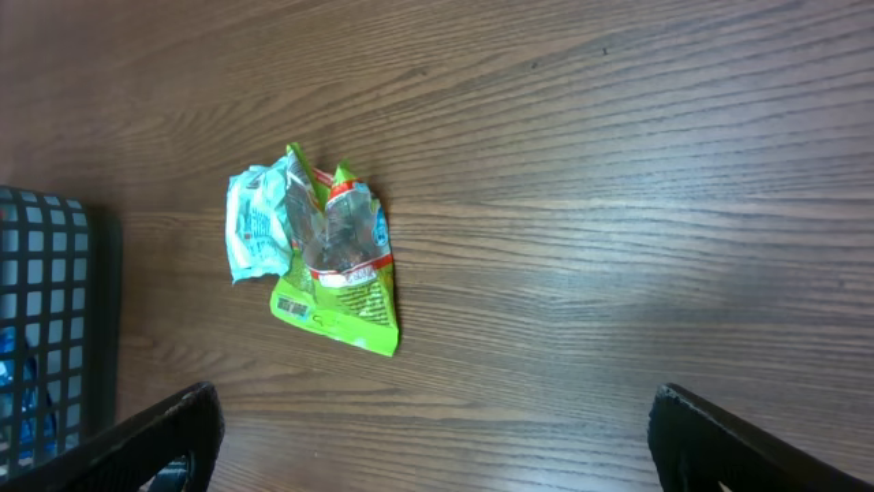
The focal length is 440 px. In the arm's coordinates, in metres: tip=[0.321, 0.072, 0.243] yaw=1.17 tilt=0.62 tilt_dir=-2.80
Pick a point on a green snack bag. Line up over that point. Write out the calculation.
Green snack bag: at (332, 298)
Going straight down, the gripper lands at: (584, 295)
Offset right in the picture ≈ -0.203 m
Offset up in the picture ≈ -0.010 m
Picture right, in the arm's axes = (cos(yaw), sin(yaw)) = (cos(1.17), sin(1.17)) = (0.390, 0.921)
Picture up, in the arm's axes = (-sin(yaw), cos(yaw)) = (-0.921, 0.390)
Move = offset right * picture right + offset up * picture up = -0.203 * (0.390, 0.921) + (-0.010) * (-0.921, 0.390) = (-0.070, -0.191) m
Target = tip + move = (0.321, 0.072) + (-0.070, -0.191) = (0.251, -0.119) m
Distance to move = sqrt((-0.070)^2 + (-0.191)^2) = 0.203 m
Lined up to begin with (within 0.02 m)? 0.203 >= 0.02, so no
